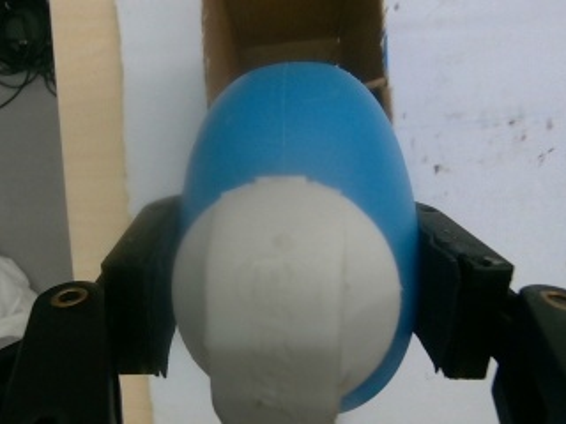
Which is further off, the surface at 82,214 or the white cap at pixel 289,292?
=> The surface at 82,214
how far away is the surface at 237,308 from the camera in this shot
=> Approx. 6.2 cm
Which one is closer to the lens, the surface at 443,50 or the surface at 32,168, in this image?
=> The surface at 443,50
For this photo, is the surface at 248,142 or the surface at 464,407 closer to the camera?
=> The surface at 248,142
